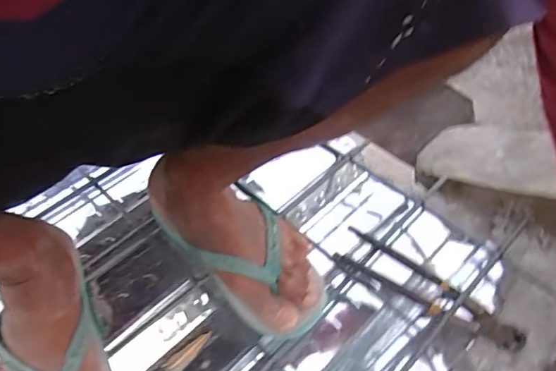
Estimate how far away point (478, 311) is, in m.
0.535
